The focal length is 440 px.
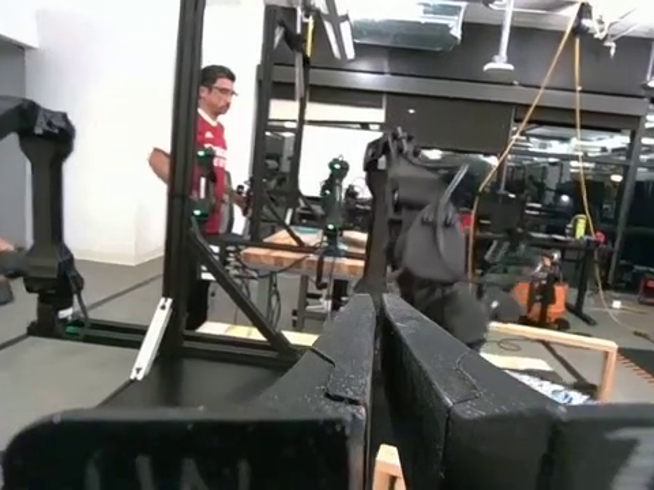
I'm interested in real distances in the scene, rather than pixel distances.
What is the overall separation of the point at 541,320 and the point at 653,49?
2847 mm

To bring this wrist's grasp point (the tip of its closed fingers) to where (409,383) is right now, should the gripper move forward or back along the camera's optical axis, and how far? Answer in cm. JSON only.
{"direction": "back", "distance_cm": 3.3}

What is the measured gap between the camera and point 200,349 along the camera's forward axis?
2.693 feet

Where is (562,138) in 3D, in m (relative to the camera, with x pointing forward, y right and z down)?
(4.226, 2.303, -1.049)

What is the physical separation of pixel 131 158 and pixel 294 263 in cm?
269.9

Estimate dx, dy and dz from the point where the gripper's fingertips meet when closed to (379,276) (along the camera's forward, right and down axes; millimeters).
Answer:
(636, 74, 36)

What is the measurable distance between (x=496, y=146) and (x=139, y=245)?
346.1 cm

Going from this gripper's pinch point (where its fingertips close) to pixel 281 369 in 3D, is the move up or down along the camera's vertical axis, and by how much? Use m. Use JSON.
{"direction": "down", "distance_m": 0.206}

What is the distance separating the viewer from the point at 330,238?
6.100 feet

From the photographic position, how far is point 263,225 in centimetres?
215.4

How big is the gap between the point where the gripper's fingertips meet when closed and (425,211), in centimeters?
35.8

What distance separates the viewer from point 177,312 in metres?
0.81

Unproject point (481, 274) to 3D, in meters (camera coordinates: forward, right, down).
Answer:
(3.608, 1.276, 0.240)

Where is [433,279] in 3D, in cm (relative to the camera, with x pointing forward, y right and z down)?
(42.9, 10.4, 3.4)

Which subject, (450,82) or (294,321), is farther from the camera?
(450,82)

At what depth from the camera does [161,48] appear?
369.2 centimetres

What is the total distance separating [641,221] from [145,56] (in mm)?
4861

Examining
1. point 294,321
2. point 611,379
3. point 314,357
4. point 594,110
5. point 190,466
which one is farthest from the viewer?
point 594,110

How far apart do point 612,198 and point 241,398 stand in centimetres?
467.1

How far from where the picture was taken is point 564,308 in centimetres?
352.2

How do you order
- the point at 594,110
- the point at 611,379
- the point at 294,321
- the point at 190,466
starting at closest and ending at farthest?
the point at 190,466
the point at 611,379
the point at 294,321
the point at 594,110

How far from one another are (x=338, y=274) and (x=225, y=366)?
979 millimetres

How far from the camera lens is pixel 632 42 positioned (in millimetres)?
4002

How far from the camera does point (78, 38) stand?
373.0 cm

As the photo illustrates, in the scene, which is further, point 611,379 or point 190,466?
point 611,379

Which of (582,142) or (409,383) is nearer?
(409,383)

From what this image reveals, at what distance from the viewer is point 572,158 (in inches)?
166.77
